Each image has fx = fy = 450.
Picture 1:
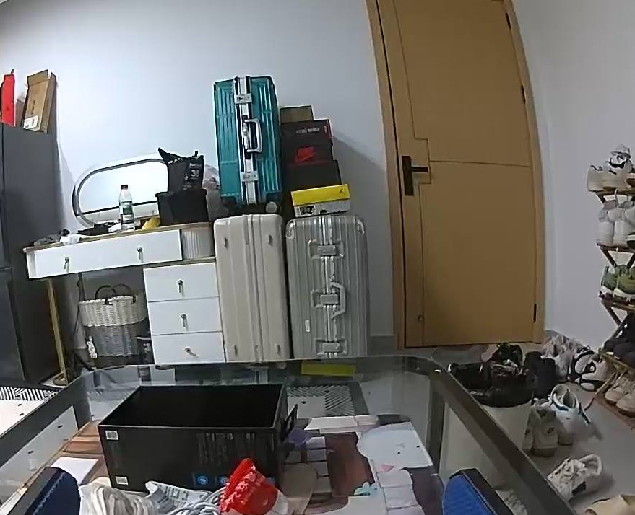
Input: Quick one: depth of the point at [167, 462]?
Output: about 36 centimeters
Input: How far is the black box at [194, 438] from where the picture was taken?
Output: about 35 centimeters
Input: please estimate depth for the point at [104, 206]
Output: about 222 centimeters
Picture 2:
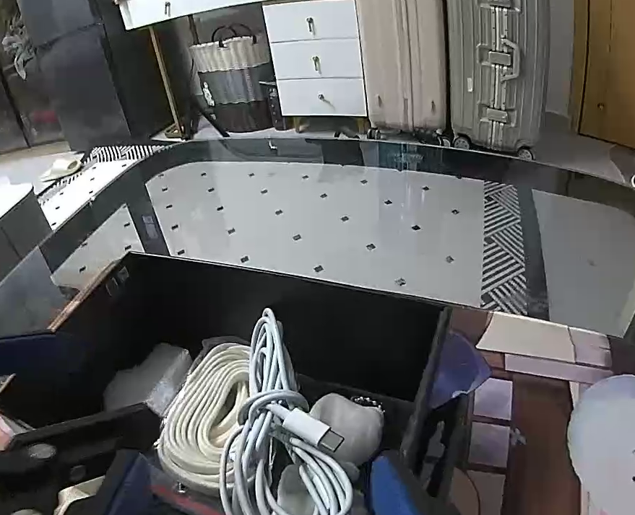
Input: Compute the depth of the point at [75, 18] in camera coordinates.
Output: about 157 centimeters
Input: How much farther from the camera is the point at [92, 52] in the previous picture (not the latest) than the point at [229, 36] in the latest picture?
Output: 37 centimeters
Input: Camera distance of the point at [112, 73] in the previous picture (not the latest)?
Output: about 228 centimeters
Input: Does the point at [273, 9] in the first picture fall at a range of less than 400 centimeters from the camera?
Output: yes
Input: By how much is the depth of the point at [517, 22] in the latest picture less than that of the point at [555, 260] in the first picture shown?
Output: 111 centimeters
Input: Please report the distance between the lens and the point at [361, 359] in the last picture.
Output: about 22 centimeters
